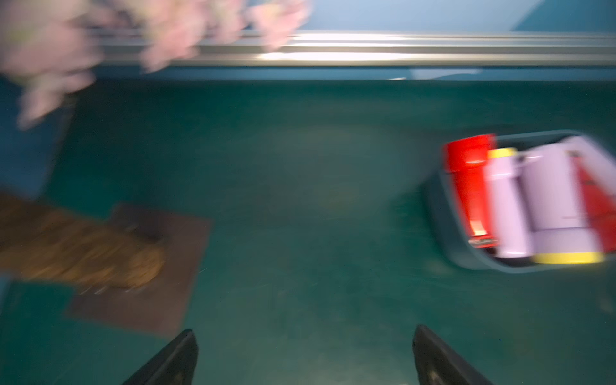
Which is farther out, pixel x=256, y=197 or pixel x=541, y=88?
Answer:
The more distant is pixel x=541, y=88.
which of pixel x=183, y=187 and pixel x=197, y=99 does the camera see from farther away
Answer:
The farther one is pixel x=197, y=99.
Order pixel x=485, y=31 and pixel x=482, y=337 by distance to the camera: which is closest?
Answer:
Pixel x=482, y=337 sits closer.
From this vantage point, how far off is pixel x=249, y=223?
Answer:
It's 30.7 cm away.
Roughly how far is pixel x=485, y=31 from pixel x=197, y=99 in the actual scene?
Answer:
The distance is about 51.7 cm.
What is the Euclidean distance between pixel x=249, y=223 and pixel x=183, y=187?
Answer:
About 11.3 cm apart.
